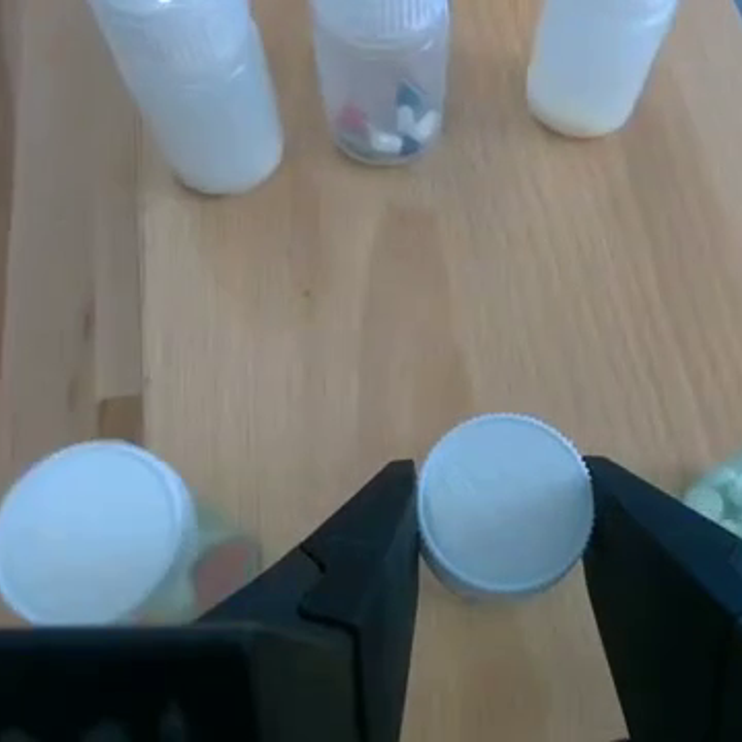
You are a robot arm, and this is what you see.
how much do we shift the wrist sideways to center the fingers on the white bottle located at (x=600, y=38)
Roughly is fine.
That's 3 cm right.
Tool tip moves 6 cm along its heading. Still short of the white bottle located at (x=600, y=38) afterwards?
yes
Up or down, in the image from the gripper's camera, to point the fingers at the white bottle located at (x=600, y=38)?
Move the hand up.
